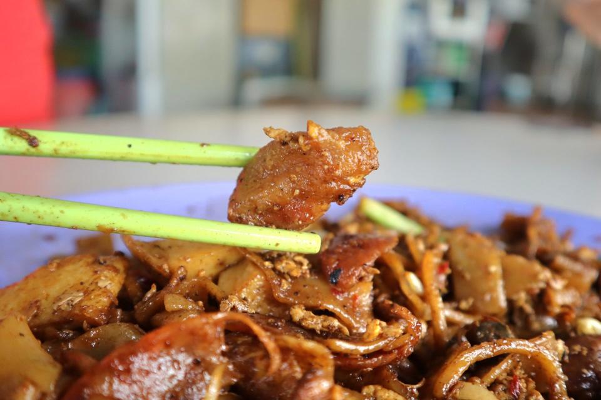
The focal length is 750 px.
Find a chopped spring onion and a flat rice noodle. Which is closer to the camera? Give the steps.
Chopped spring onion: at (389, 217), depth ~ 27.8 cm
Flat rice noodle: at (323, 295), depth ~ 19.2 cm
Depths: 19.2 < 27.8
Closer to the camera: flat rice noodle
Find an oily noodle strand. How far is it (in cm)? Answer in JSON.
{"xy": [434, 297], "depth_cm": 20.9}
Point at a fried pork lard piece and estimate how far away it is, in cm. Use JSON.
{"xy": [302, 175], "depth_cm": 18.8}
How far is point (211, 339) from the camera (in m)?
0.167
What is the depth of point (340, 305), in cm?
19.1
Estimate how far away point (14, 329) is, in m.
0.173
